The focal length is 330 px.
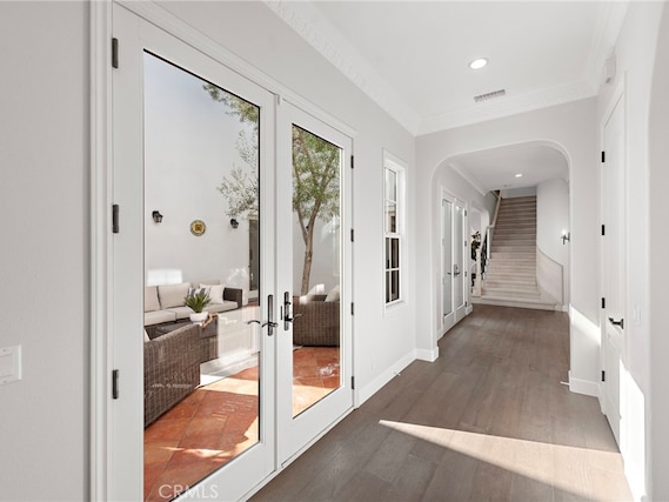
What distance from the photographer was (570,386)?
3308 millimetres

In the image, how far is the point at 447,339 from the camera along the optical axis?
5.29 metres

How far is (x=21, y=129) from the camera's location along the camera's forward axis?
1.12 meters

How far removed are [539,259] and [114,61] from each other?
9899mm

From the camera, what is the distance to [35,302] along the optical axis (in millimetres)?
1157

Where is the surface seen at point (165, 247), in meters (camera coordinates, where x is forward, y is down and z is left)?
(1.58, -0.02, 0.79)

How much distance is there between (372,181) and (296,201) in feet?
3.70

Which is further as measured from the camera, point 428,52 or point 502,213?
point 502,213

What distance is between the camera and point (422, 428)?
8.65 feet

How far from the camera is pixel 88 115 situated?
1.27 meters

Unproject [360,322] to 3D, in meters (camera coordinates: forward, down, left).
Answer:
(3.05, 0.65, -0.24)

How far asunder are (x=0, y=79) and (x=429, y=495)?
2.67 metres

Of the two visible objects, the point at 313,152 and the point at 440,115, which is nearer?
the point at 313,152

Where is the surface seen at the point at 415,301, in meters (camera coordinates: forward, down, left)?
(4.25, 0.65, -1.04)

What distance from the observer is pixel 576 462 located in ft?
7.18

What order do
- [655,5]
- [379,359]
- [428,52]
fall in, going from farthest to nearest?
[379,359] → [428,52] → [655,5]

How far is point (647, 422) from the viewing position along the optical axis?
1.62 m

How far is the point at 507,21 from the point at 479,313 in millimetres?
6194

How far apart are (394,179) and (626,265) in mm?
2357

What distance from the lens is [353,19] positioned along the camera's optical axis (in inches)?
96.4

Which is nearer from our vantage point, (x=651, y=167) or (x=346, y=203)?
(x=651, y=167)

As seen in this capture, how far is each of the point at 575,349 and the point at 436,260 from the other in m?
1.83

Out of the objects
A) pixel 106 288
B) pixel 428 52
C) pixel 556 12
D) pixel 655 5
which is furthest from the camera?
pixel 428 52
